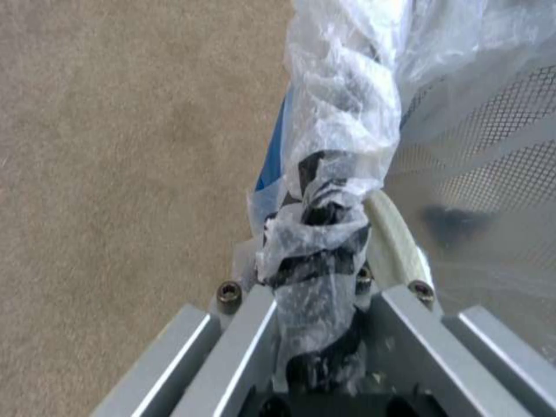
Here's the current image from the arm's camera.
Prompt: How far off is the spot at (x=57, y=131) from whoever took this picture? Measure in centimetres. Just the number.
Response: 37.7

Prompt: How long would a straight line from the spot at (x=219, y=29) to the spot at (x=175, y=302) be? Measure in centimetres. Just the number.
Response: 34.9

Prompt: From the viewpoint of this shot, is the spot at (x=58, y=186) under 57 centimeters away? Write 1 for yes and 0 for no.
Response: 1

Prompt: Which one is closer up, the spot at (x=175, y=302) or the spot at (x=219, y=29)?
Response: spot at (x=175, y=302)

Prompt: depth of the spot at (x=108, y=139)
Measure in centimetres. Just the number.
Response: 39.0

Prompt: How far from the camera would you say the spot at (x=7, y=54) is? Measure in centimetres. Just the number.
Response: 39.1

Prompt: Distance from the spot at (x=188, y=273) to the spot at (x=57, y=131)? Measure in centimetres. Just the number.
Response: 23.0

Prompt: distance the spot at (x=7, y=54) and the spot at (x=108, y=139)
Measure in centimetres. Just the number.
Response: 16.8

